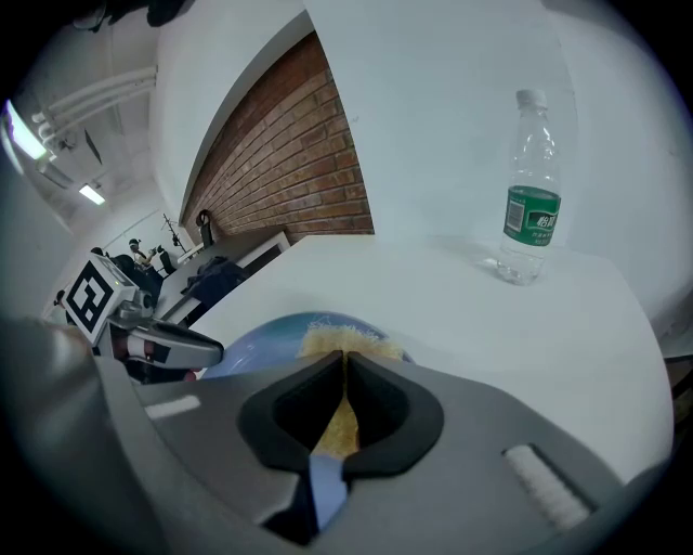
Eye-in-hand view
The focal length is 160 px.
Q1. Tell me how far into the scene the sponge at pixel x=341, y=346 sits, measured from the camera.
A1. Looks like 116 mm.

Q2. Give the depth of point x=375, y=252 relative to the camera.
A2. Depth: 341 mm.

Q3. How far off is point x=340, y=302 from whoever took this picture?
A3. 249 mm.

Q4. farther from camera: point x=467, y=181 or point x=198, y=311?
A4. Point x=198, y=311 is the more distant one.

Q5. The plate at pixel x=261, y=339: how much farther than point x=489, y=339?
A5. Around 55 mm, I think.

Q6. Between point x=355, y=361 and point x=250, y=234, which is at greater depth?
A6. Point x=250, y=234.

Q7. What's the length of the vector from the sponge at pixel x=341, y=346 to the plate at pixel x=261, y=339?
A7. Approximately 129 mm.

